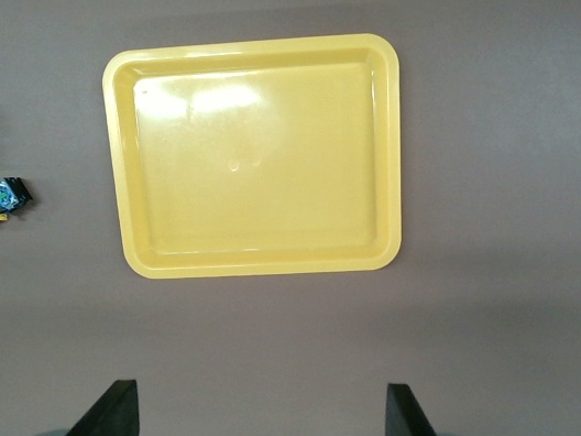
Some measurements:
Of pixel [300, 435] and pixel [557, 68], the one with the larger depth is pixel [300, 435].
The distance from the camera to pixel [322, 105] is 510 mm.
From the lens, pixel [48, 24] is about 517 mm away.
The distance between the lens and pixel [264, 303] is 544 mm.
